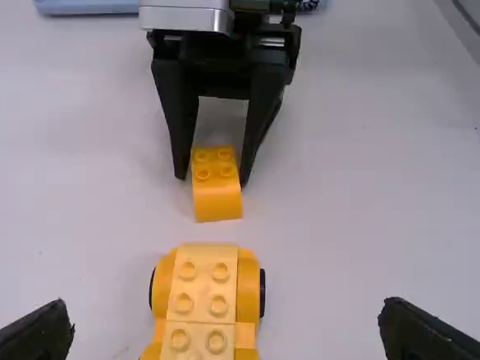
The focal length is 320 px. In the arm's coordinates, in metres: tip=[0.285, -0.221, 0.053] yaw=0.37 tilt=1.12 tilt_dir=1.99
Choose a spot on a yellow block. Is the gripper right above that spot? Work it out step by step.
Yellow block: pixel (216, 188)
Spot straight below the gripper: (239, 359)
Error right in the image ≈ -0.013 m
Error up in the image ≈ 0.106 m
Image right, in the arm's axes = (cos(yaw), sin(yaw)) = (cos(0.37), sin(0.37)) = (0.932, 0.362)
Image up, in the arm's axes = (-sin(yaw), cos(yaw)) = (-0.362, 0.932)
Move = error right × image right + error up × image up = -0.013 × (0.932, 0.362) + 0.106 × (-0.362, 0.932) = (-0.050, 0.094) m
Goal = tip + move = (0.285, -0.221) + (-0.050, 0.094) = (0.235, -0.127) m
Length of the move = √((-0.050)² + 0.094²) = 0.106 m
Lined up (within 0.02 m)? 0.106 ≥ 0.02, so no
